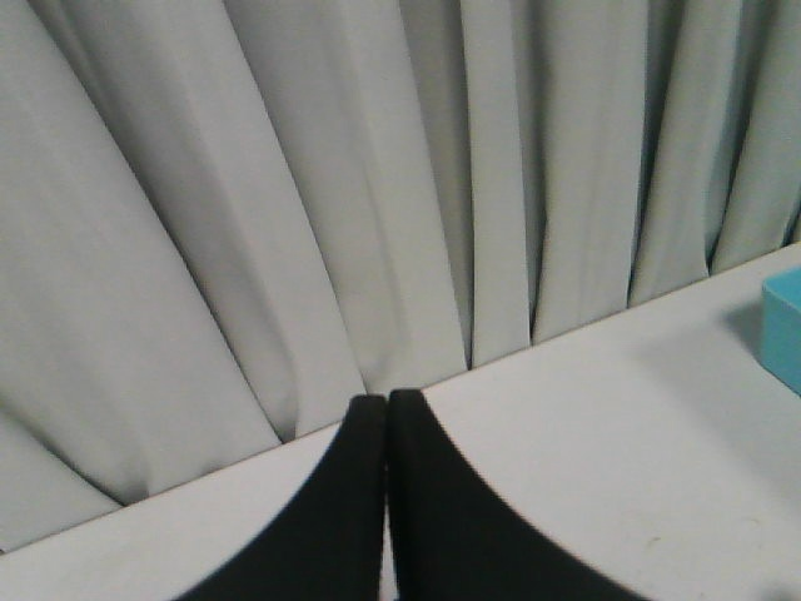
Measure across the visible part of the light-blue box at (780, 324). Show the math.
Physical size ≈ 10.1 cm
Endpoints: (780, 273), (780, 380)
Apparent size = 380 − 273 = 107 px
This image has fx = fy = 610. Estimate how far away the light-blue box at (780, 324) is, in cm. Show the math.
Depth = focal length × physical size ÷ apparent size = 610 × 10.1 ÷ 107 = 57.6 cm
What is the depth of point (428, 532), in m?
0.069
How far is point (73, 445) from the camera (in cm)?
54.8
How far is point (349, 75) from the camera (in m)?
0.429
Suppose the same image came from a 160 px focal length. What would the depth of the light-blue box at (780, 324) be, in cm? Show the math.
Depth = focal length × physical size ÷ apparent size = 160 × 10.1 ÷ 107 = 15.1 cm
